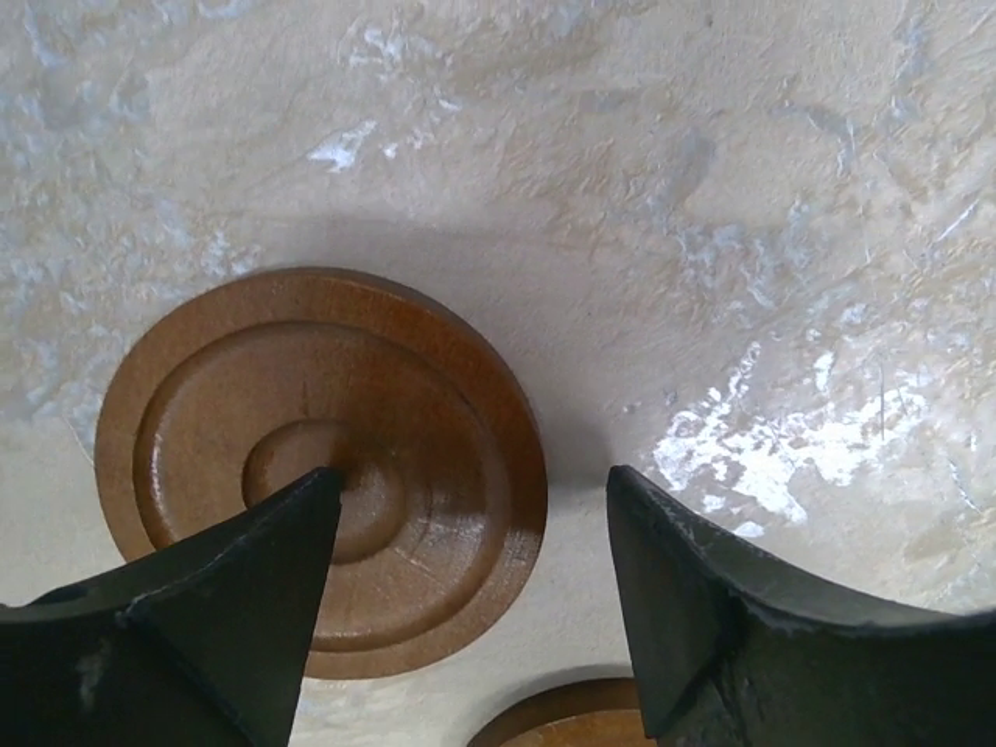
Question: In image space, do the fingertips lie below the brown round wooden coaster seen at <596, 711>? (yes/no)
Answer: no

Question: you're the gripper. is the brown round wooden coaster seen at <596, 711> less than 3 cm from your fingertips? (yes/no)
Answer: no

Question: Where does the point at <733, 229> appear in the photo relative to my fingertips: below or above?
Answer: above

